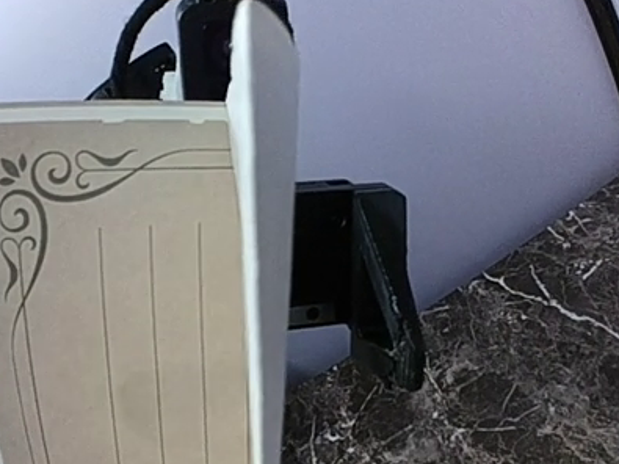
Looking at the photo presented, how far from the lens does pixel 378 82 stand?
0.67m

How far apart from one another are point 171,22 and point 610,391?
62.3 centimetres

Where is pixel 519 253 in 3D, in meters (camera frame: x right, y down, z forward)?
(0.294, 0.027, 0.713)

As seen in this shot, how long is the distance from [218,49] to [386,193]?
0.08 meters

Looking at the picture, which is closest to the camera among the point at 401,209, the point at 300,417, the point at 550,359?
the point at 401,209

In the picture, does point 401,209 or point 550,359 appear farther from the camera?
point 550,359

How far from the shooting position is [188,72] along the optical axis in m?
0.17

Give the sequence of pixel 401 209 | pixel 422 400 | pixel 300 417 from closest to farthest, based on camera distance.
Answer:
pixel 401 209 < pixel 422 400 < pixel 300 417

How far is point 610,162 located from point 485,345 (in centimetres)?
40.4

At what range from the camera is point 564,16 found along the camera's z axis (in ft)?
2.25

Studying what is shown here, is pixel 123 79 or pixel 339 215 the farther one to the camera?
pixel 123 79

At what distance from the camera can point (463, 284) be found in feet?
2.55

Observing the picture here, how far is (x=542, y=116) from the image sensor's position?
724mm

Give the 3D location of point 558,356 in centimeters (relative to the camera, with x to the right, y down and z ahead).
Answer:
(27.0, 13.0, 52.6)

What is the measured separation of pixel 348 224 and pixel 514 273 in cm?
54.5

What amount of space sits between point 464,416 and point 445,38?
46.7 cm

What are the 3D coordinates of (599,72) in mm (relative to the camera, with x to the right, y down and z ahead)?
(447, -245, 723)

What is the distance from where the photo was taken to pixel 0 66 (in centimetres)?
57.0

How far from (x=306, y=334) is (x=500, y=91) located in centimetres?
43.5

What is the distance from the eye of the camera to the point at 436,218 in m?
0.74

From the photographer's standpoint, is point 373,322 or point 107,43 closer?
point 373,322

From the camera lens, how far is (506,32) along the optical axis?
67.6cm

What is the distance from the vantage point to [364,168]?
0.70m
